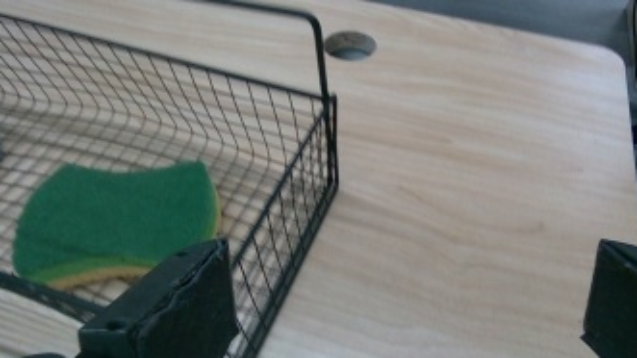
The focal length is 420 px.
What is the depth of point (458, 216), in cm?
27.4
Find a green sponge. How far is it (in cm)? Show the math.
Pixel: (108, 222)
Edge pixels: (19, 228), (219, 222)
Size in the image = sqrt((219 - 19)^2 + (228 - 222)^2) = 200 px
True size: about 10.4 cm
Distance = focal length * true size / size in the image = 420 * 10.4 / 200 = 21.8 cm
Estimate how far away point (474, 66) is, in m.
0.374
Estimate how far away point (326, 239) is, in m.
0.259
